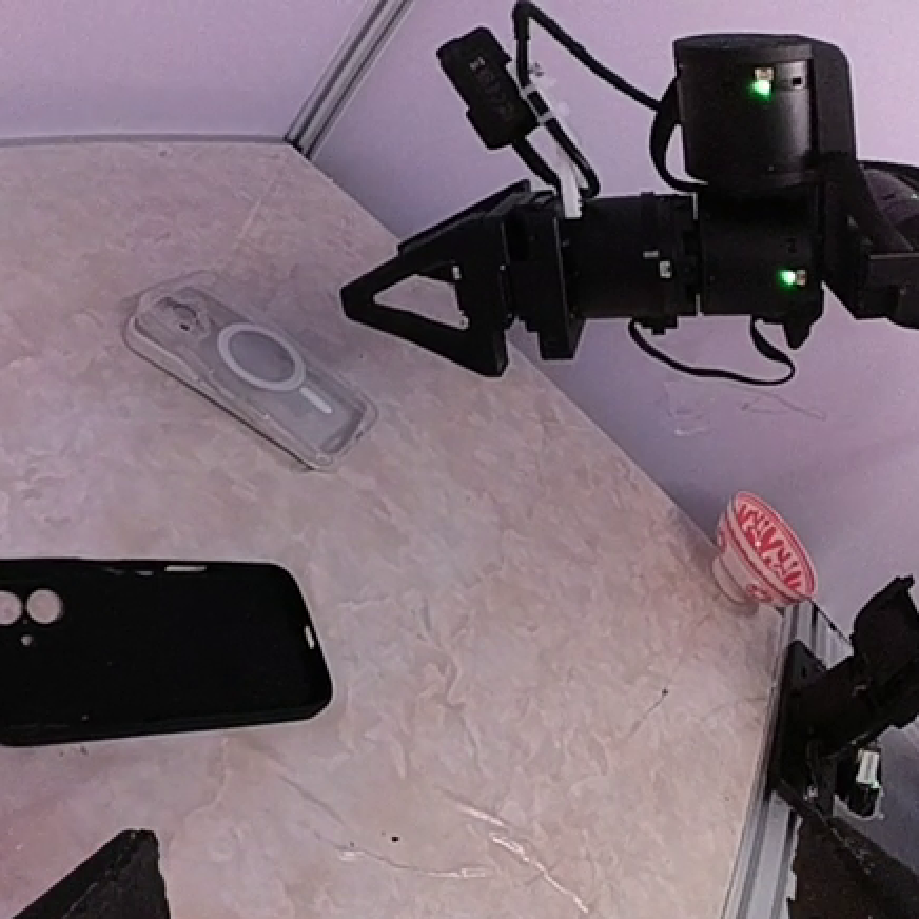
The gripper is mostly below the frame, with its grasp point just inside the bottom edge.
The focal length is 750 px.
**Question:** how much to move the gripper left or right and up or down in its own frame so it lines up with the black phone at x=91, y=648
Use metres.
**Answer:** 0.150 m to the left; 0.079 m down

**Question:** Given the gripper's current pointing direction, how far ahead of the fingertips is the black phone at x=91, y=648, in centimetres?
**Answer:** about 15.2 cm

